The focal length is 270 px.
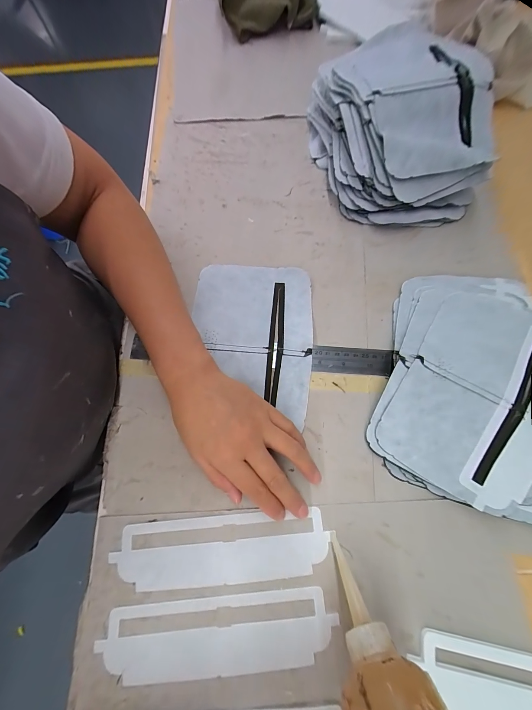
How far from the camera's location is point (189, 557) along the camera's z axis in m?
0.238

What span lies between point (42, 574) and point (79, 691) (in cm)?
98.3

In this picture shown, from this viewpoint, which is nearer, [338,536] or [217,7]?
[338,536]

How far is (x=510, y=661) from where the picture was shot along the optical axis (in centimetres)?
21.4

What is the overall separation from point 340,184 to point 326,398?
262 millimetres

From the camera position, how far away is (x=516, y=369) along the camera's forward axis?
25.3 cm

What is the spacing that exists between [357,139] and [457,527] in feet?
1.335

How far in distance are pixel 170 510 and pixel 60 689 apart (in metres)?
1.005

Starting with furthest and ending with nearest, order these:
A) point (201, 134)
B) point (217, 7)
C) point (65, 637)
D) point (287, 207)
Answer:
point (65, 637), point (217, 7), point (201, 134), point (287, 207)

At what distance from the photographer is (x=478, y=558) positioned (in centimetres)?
24.0

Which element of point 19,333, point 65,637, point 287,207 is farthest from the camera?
point 65,637

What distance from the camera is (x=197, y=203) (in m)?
0.353

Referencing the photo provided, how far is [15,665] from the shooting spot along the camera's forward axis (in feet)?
2.461

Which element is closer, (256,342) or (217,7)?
(256,342)

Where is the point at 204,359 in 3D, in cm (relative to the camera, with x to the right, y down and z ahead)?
(-6.0, 0.5, 26.3)

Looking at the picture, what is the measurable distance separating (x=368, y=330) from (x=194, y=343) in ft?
0.623

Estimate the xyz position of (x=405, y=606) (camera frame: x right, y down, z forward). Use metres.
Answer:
(0.116, 0.208, 0.225)

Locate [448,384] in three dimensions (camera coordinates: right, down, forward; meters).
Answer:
(0.174, 0.028, 0.259)

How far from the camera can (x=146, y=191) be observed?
0.357 m

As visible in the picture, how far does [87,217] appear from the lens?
0.801 feet

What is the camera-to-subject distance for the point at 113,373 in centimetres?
27.0

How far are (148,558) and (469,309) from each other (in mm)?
395

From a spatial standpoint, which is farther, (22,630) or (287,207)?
(22,630)
